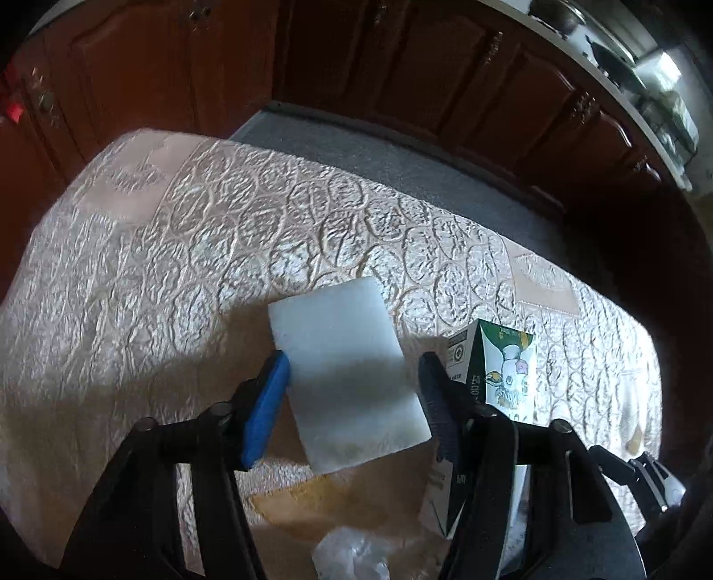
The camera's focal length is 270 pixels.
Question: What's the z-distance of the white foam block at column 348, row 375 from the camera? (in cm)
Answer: 11.4 cm.

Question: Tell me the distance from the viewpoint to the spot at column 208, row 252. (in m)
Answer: 0.147 m.

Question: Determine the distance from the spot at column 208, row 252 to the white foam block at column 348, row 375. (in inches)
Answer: 4.3 in.

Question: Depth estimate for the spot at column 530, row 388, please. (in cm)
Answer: 12.1 cm.

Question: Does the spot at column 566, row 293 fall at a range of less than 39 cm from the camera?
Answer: Yep.

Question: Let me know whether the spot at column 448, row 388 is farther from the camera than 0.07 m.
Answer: Yep.

